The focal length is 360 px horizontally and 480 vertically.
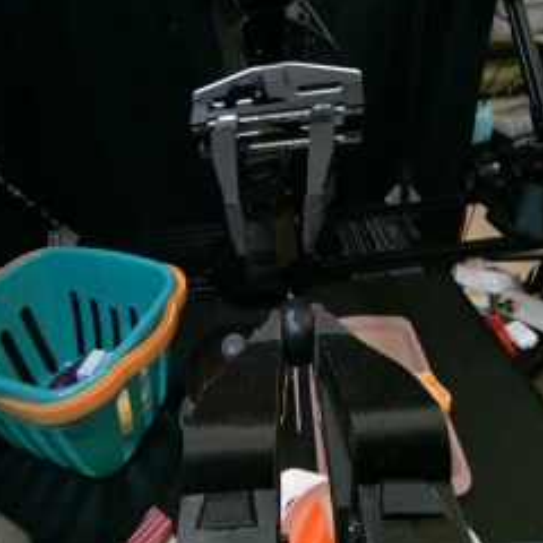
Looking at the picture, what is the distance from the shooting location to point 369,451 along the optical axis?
0.232 feet

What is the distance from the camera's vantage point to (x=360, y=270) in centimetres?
58.8

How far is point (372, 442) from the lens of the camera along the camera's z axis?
71 millimetres

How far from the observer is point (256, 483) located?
0.228 feet

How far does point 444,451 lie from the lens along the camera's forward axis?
72mm

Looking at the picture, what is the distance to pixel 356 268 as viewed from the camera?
588 mm

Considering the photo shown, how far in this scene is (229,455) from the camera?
70 mm
